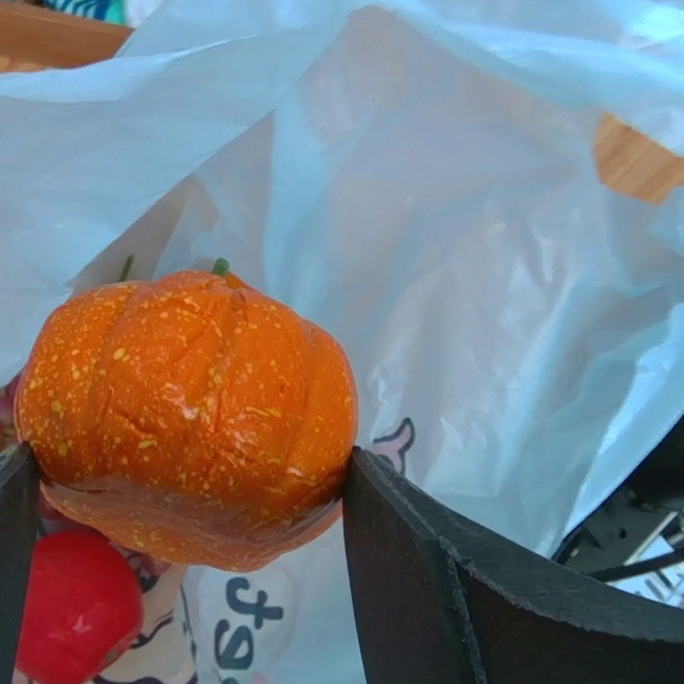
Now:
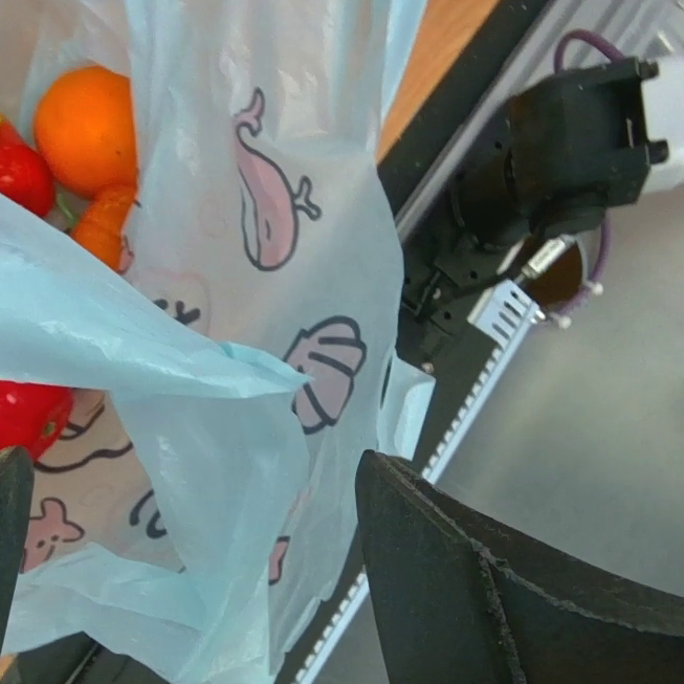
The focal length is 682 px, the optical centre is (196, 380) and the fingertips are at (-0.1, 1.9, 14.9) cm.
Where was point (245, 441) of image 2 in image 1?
out of view
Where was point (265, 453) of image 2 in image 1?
out of view
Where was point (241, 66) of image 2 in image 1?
[392, 389]
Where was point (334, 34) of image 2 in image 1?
[521, 399]
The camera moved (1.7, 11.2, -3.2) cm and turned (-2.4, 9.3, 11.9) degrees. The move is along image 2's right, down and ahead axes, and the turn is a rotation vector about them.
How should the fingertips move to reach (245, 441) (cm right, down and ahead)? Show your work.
Match in image 1: out of view, so can't triangulate
Depth ≈ 19.7 cm
Right of the camera = (x − centre x) × depth / focal length = (245 − 196) × 19.7 / 682 = 1.4 cm
Down from the camera = (y − centre y) × depth / focal length = (441 − 380) × 19.7 / 682 = 1.8 cm
Offset = (right, down, depth) − fingertips = (1.4, 1.8, 19.7) − (-0.1, 1.9, 14.9) = (1.5, -0.1, 4.8) cm
Would closing now pinch that exact spot? no
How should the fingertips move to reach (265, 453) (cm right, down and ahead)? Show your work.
Match in image 1: out of view, so can't triangulate
Depth ≈ 19.6 cm
Right of the camera = (x − centre x) × depth / focal length = (265 − 196) × 19.6 / 682 = 2.0 cm
Down from the camera = (y − centre y) × depth / focal length = (453 − 380) × 19.6 / 682 = 2.1 cm
Offset = (right, down, depth) − fingertips = (2.0, 2.1, 19.6) − (-0.1, 1.9, 14.9) = (2.1, 0.2, 4.7) cm
Would closing now pinch that exact spot? no
